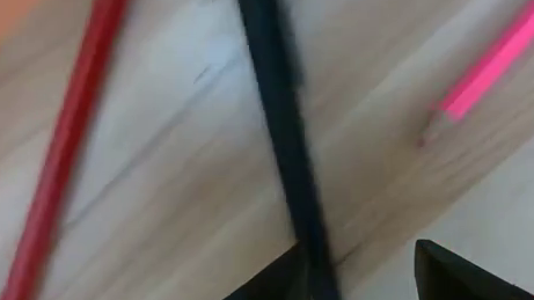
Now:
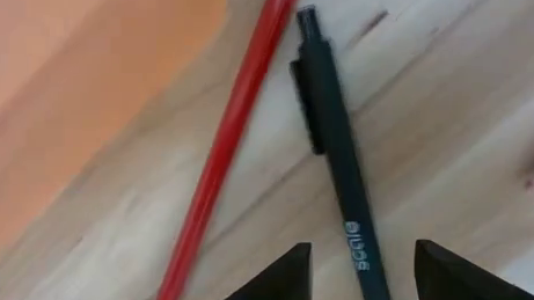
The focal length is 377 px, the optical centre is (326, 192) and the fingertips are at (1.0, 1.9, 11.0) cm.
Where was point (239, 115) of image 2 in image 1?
[93, 65]
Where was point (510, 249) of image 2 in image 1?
[411, 222]
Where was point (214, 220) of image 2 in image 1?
[77, 191]
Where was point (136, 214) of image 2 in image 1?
out of view
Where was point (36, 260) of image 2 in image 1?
out of view
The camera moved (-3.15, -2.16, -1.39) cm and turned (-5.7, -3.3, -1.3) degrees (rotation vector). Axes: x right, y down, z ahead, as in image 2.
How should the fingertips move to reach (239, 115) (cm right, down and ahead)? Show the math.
Same point in image 1: (93, 65)
Lens distortion: small
With the camera's turn undone = (93, 65) rotated by (5.7, 3.3, 1.3) degrees = (117, 22)
Parallax in x = 117 - 239 = -122 px
Pixels from centre = 117 - 326 = -209 px
Depth = (focal length * move right - pixels from centre * move ahead) / parallax = (377 * (-3.15) - (-209) * (-1.39)) / (-122) = (-1187.55 - 290.51) / (-122) = -1478.06 / (-122) = 12.1 cm
Right of the camera = (x - centre x) * depth / focal length = (239 - 326) * 12.1 / 377 = -2.8 cm
Down from the camera = (y - centre y) * depth / focal length = (115 - 192) * 12.1 / 377 = -2.5 cm
Offset = (right, down, depth) - fingertips = (-2.8, -2.5, 12.1) - (1.0, 1.9, 11.0) = (-3.8, -4.4, 1.1) cm
Is that point where the fingertips would close? no
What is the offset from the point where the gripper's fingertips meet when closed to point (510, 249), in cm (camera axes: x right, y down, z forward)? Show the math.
Same point in image 1: (411, 222)
Lens distortion: small
With the camera's turn undone = (411, 222) rotated by (5.7, 3.3, 1.3) degrees = (434, 187)
Parallax in x = 434 - 510 = -76 px
Pixels from centre = 434 - 326 = 108 px
Depth = (focal length * move right - pixels from centre * move ahead) / parallax = (377 * (-3.15) - 108 * (-1.39)) / (-76) = (-1187.55 - (-150.12)) / (-76) = -1037.43 / (-76) = 13.7 cm
Right of the camera = (x - centre x) * depth / focal length = (510 - 326) * 13.7 / 377 = 6.7 cm
Down from the camera = (y - centre y) * depth / focal length = (249 - 192) * 13.7 / 377 = 2.1 cm
Offset = (right, down, depth) - fingertips = (6.7, 2.1, 13.7) - (1.0, 1.9, 11.0) = (5.7, 0.2, 2.7) cm
Is that point where the fingertips would close? no
